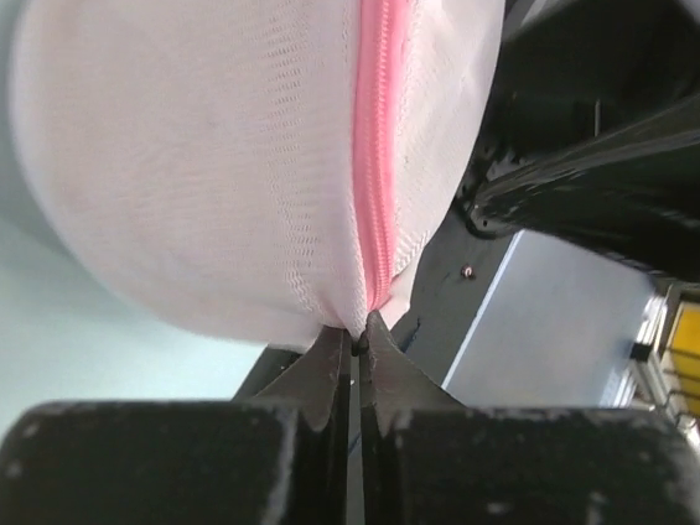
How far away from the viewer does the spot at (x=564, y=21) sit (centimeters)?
That's 20.9 cm.
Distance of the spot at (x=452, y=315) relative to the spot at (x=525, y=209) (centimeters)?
I'd say 22.0 cm.
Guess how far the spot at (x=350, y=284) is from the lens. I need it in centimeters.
Roughly 11.1 cm from the viewpoint.
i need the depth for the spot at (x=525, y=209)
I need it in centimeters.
It's 16.7 cm away.
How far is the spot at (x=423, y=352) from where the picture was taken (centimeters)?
36.0 cm.
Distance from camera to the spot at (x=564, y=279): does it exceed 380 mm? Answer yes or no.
Yes
